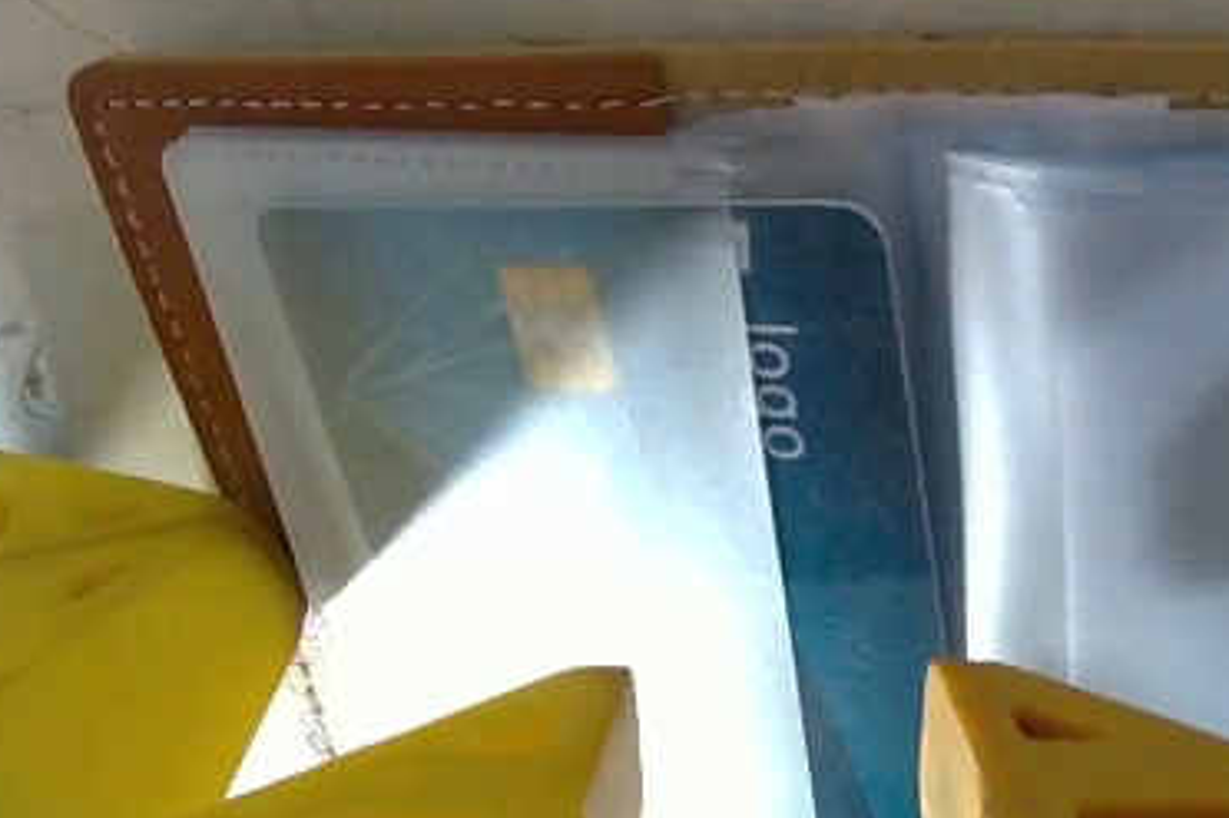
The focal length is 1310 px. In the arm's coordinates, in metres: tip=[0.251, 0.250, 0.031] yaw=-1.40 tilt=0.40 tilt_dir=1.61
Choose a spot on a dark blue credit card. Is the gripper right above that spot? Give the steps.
Dark blue credit card: at (839, 442)
Where the gripper would land: (839, 627)
Offset right in the image ≈ 0.000 m
Offset up in the image ≈ 0.018 m
Image right, in the arm's axes = (cos(yaw), sin(yaw)) = (cos(-1.40), sin(-1.40)) = (0.170, -0.985)
Image up, in the arm's axes = (-sin(yaw), cos(yaw)) = (0.985, 0.170)
Move = offset right * image right + offset up * image up = 0.000 * (0.170, -0.985) + 0.018 * (0.985, 0.170) = (0.018, 0.003) m
Target = tip + move = (0.251, 0.250) + (0.018, 0.003) = (0.269, 0.253) m
Length of the move = sqrt(0.018^2 + 0.003^2) = 0.018 m
Lined up (within 0.02 m)? 0.018 < 0.02, so yes
